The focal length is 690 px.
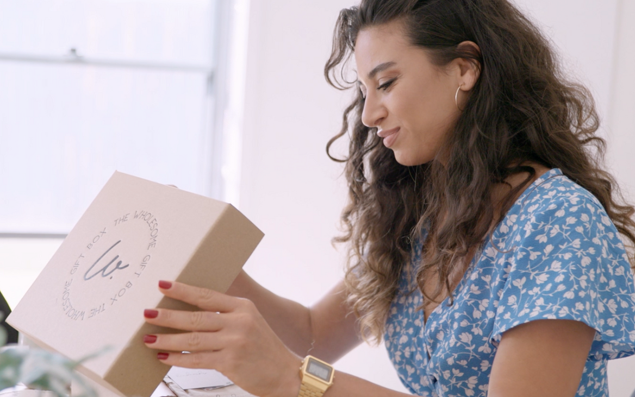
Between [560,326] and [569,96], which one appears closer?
[560,326]

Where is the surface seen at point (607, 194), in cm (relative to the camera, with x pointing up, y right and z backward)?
(1, 45, -110)

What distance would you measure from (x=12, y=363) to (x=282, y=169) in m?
2.33

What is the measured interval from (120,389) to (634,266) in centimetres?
88

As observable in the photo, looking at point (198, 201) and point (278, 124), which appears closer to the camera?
point (198, 201)

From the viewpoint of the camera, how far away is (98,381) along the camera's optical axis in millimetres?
732

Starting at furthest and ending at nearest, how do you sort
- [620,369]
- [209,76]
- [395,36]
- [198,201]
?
1. [209,76]
2. [620,369]
3. [395,36]
4. [198,201]

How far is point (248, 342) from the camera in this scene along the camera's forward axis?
0.75 m

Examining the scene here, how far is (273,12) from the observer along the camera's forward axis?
8.57ft

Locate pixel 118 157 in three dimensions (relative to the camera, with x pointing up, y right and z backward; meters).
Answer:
(0.18, -0.87, -3.00)

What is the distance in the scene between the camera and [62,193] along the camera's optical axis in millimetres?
2966

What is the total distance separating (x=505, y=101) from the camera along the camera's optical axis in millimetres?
1115

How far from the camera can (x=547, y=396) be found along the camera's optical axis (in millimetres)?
874

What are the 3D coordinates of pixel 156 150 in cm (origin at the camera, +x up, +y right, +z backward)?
(21, -71, -304)

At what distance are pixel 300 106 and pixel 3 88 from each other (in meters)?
1.27

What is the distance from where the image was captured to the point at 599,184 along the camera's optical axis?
1.10m

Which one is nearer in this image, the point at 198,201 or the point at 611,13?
the point at 198,201

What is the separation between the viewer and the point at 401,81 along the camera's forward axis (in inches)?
43.1

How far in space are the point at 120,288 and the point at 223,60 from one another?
2.39m

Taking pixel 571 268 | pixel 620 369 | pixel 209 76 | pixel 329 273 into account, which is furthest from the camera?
pixel 209 76

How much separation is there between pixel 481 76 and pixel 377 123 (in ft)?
0.59

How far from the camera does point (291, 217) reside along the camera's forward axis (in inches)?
104

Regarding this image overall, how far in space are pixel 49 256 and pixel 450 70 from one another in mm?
2416
